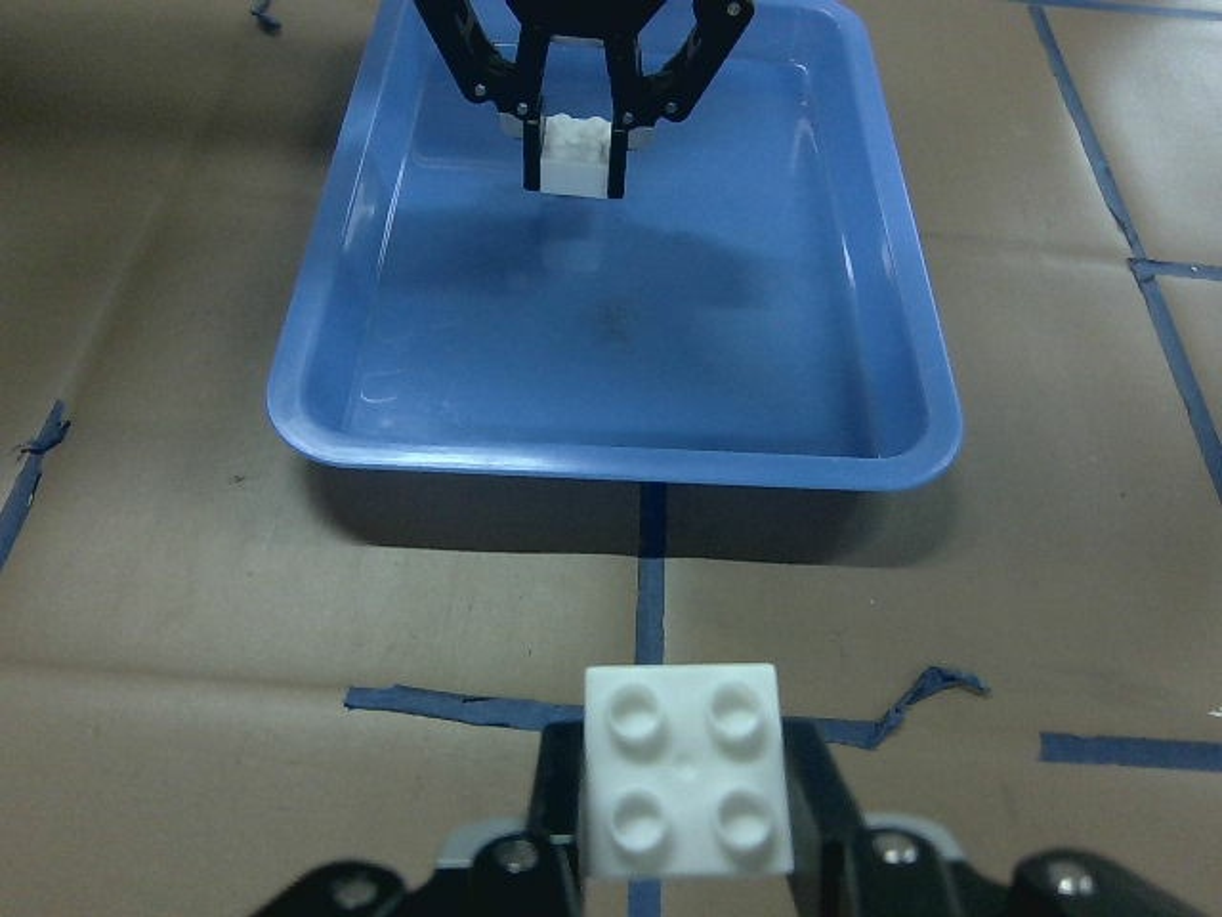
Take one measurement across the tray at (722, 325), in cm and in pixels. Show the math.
Real size ≈ 26.5 cm
Edges: (310, 244), (919, 244)
Size in pixels = 919 - 310 = 609 px
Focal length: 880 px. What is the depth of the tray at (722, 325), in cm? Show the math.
Distance = focal length * real size / size in pixels = 880 * 26.5 / 609 = 38.3 cm
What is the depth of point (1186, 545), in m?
0.35
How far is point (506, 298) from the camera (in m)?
0.40
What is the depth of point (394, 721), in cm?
29.5
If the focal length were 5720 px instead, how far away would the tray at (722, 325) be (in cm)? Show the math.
Distance = focal length * real size / size in pixels = 5720 * 26.5 / 609 = 248.9 cm
